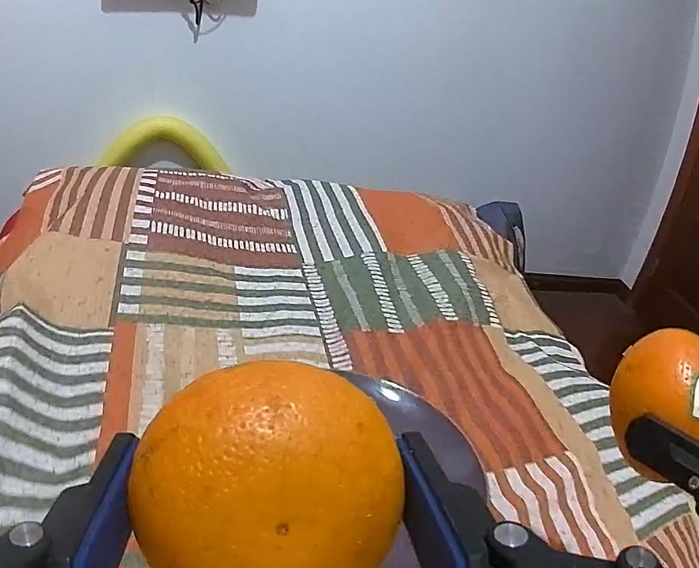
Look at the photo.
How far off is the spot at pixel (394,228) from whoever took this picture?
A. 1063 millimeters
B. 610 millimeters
B.
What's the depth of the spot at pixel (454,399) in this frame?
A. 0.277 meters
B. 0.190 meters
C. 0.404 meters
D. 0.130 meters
C.
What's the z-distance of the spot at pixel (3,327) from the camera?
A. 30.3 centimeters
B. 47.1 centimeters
A.
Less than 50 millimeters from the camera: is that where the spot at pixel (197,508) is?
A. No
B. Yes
A.
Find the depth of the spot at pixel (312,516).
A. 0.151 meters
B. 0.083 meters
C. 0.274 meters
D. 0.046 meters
B.
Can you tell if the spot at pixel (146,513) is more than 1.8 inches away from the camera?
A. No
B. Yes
B.
